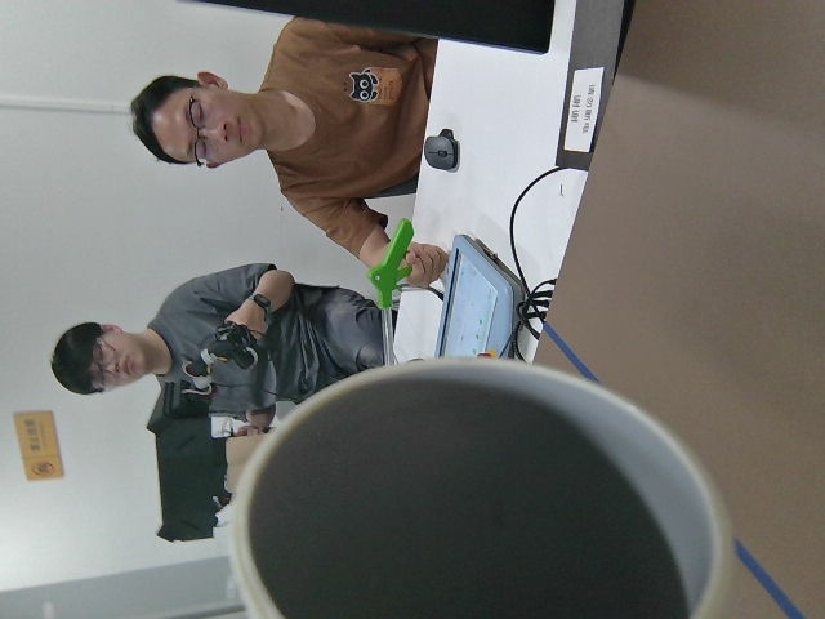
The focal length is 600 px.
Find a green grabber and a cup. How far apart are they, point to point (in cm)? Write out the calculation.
Green grabber: pixel (388, 276), depth ~ 106.9 cm
Cup: pixel (442, 486), depth ~ 17.1 cm
Gap in the image plane ~ 12.0 cm
Depth gap = 106.9 - 17.1 = 89.8 cm
Total distance = sqrt(gap in the image plane**2 + depth gap**2) = sqrt(12.0**2 + 89.8**2) = 90.6 cm
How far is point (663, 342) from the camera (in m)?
0.465
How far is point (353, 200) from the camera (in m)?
1.434
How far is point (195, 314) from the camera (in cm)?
175.1
